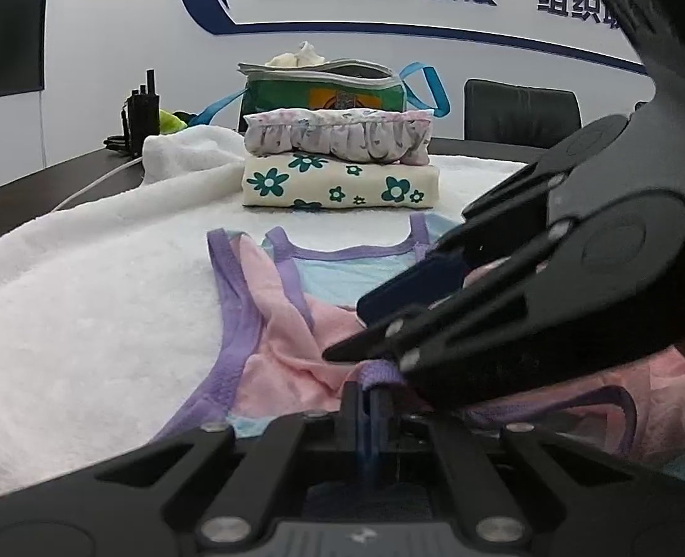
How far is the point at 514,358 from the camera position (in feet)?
0.321

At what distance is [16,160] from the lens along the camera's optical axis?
1957 millimetres

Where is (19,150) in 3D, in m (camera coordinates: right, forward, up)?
(-1.712, 1.961, 0.672)

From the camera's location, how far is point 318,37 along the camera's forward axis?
95.68 inches

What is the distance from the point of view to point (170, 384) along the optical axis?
0.186 m

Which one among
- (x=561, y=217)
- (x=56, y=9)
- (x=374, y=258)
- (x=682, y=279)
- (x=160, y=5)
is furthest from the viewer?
(x=160, y=5)

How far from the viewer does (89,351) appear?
8.07 inches

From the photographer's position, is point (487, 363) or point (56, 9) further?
point (56, 9)

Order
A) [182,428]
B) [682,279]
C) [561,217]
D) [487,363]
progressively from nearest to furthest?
[682,279] → [487,363] → [561,217] → [182,428]

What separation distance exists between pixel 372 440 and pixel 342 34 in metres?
2.717

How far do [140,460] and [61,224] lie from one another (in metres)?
0.326

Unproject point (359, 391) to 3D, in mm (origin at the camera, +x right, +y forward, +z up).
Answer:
(5, 130, -32)

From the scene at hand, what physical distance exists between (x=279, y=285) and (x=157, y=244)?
154 millimetres

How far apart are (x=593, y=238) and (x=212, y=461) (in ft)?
0.322

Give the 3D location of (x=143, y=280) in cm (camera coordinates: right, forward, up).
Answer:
(-12.8, 28.2, -0.1)

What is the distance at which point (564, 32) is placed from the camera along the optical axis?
2293mm

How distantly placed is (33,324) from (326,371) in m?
0.176

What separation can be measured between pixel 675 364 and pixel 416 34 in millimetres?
2643

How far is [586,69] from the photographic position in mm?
2371

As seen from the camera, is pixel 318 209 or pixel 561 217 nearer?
pixel 561 217

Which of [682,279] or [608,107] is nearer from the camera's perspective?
[682,279]

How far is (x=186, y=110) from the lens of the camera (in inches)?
102.87

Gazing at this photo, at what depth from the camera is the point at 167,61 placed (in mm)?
2489
